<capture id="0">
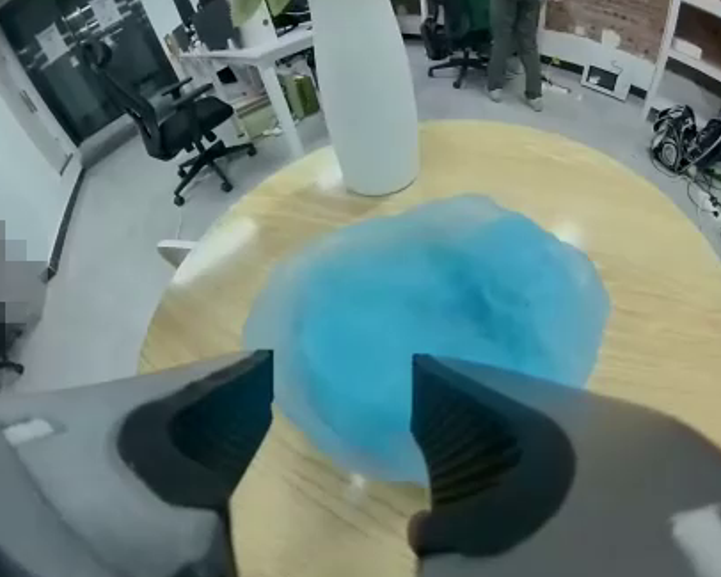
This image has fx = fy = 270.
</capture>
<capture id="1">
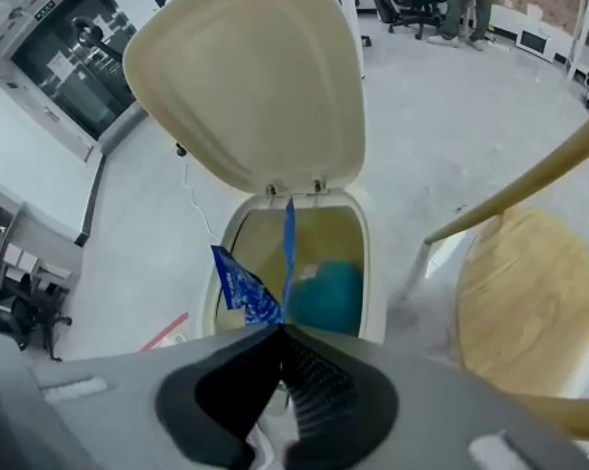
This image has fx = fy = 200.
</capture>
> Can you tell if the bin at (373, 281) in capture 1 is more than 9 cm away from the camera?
Yes
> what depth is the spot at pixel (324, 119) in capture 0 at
The spot at pixel (324, 119) in capture 0 sits about 173 cm away.
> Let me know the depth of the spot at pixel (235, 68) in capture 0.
Close to 137 cm.
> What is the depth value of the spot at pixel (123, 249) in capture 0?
136 cm.
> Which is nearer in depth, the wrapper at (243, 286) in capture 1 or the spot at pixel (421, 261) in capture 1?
The nearer one is the wrapper at (243, 286) in capture 1.
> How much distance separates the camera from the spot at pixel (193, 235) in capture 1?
I'd say 84 cm.
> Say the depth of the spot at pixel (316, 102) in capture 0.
Looks like 179 cm.
